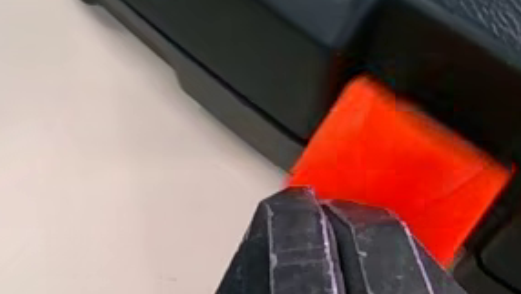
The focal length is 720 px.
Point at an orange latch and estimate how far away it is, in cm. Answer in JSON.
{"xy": [405, 163], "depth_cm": 11.6}
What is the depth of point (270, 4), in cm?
11.6
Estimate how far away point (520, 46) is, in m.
0.11
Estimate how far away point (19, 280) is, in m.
0.16
